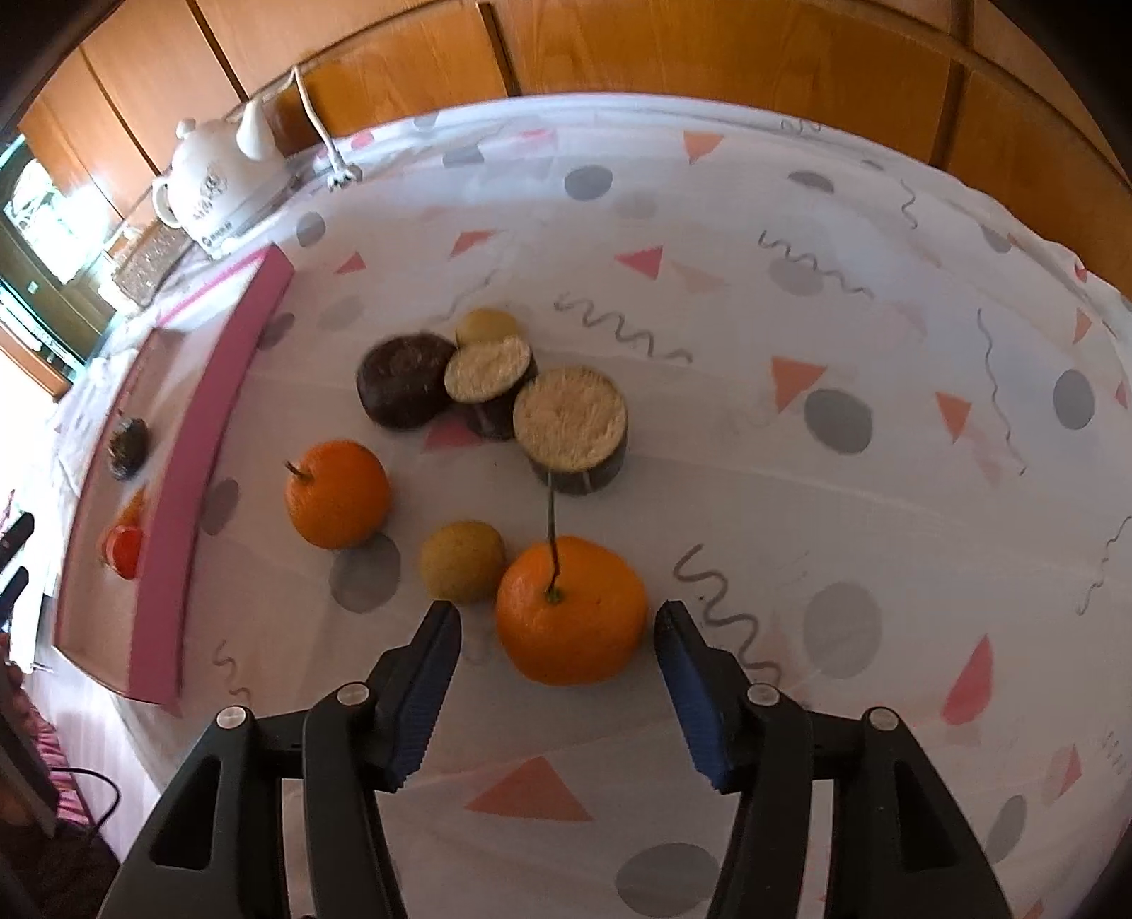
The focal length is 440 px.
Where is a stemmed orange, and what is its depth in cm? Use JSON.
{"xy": [570, 621], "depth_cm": 9.9}
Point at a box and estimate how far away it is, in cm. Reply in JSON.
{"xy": [205, 437], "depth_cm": 17.5}
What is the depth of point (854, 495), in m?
0.127
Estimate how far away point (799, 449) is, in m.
0.138
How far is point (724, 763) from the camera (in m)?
0.061
